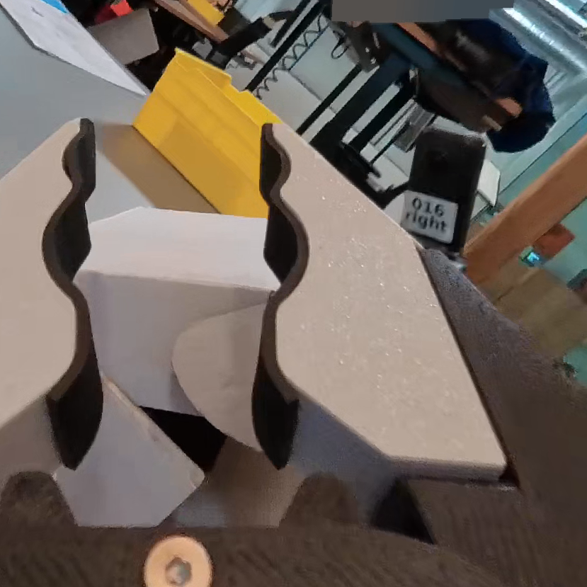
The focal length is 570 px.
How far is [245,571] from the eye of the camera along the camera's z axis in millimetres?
56

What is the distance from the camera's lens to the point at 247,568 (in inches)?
2.22

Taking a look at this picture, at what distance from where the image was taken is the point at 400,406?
0.076 meters

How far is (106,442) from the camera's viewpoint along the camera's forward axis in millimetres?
197

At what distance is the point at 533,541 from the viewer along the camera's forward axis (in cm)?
6.7

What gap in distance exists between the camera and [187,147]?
60.8cm

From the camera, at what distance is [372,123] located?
2880mm

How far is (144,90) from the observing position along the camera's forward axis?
777 mm
